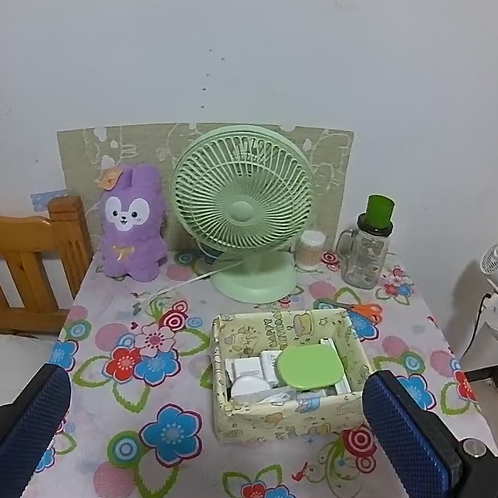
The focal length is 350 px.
(1) To slide the green desk fan toward the purple plush rabbit, which way do I push it, left or right, from the camera's view?
Solution: left
(2) Should I tell a person facing the camera to turn to their left from the green desk fan to find the green cap at pixel (380, 208)?
Solution: yes
(3) Would it be false to say the purple plush rabbit is to the right of the green cap at pixel (380, 208) from the camera's view?
Solution: yes
